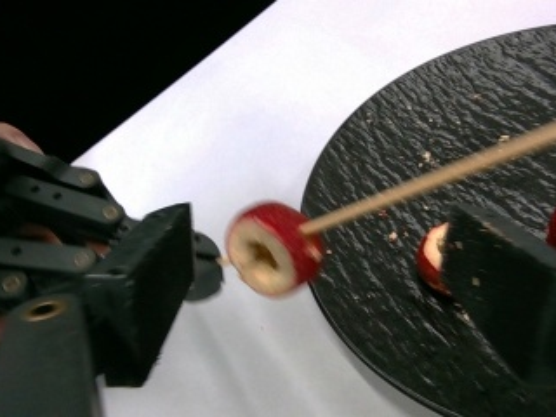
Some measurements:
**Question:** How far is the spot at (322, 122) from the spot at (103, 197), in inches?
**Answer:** 6.9 in.

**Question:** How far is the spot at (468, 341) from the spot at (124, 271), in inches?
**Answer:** 4.9 in.

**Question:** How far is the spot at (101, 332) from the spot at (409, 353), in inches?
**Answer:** 4.5 in.

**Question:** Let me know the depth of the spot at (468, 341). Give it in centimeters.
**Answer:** 13.7 cm.

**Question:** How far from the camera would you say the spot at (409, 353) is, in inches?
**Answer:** 5.5 in.

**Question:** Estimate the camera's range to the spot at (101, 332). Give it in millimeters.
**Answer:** 67 mm.

